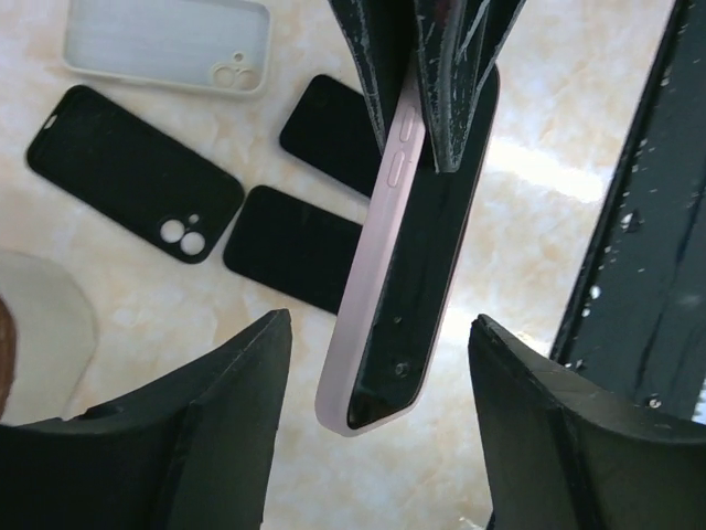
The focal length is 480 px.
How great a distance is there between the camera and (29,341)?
278 millimetres

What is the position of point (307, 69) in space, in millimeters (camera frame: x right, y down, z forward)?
(-36, -154, 375)

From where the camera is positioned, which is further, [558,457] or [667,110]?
[667,110]

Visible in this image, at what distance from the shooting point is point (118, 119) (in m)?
0.37

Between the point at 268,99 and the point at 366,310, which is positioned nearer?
the point at 366,310

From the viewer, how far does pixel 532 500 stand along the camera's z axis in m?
0.09

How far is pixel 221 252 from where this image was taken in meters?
0.37

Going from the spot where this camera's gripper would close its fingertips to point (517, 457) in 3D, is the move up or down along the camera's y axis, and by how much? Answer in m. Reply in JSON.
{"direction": "down", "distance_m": 0.020}

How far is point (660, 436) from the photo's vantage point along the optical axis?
0.06m

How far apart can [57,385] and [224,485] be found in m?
0.29

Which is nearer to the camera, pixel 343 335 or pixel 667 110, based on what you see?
pixel 343 335

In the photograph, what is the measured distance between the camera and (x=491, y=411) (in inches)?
4.71

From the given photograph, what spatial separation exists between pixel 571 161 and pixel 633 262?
9.6cm

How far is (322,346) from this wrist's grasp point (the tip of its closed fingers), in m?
0.23

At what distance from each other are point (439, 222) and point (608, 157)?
286 mm

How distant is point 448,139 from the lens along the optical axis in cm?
14.4

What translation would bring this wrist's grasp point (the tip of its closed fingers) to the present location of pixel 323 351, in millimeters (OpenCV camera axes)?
(-29, 47, 221)

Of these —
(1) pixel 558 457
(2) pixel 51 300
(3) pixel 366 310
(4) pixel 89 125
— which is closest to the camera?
(1) pixel 558 457

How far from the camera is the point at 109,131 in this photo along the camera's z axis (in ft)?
1.20

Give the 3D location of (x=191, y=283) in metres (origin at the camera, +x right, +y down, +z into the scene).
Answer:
(-0.123, 0.014, 0.368)

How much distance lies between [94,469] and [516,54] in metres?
0.41

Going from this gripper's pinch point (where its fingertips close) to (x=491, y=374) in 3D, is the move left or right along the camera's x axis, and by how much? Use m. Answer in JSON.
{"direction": "right", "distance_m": 0.028}

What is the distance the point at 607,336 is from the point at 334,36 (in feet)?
1.06

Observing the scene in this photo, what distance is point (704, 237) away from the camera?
374mm

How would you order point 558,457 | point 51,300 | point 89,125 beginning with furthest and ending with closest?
point 89,125, point 51,300, point 558,457

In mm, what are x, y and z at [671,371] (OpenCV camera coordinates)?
(257, 86, 370)

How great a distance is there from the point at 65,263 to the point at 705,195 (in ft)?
1.67
